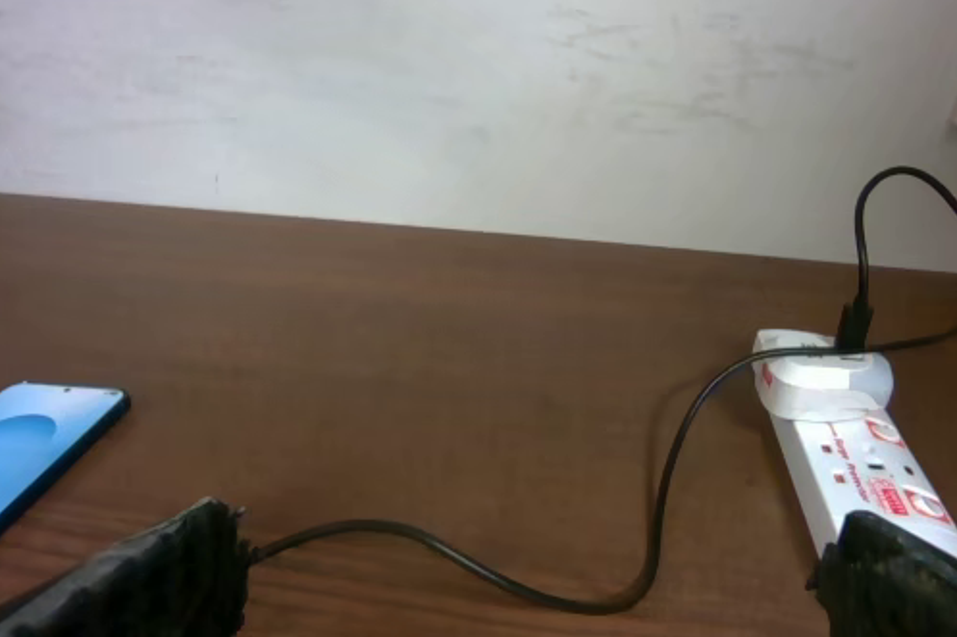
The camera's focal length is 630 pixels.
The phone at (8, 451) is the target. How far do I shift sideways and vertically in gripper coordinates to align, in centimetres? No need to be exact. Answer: Shift 27 cm left and 13 cm down.
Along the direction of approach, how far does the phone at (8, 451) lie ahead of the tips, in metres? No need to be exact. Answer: The phone at (8, 451): 0.19 m.
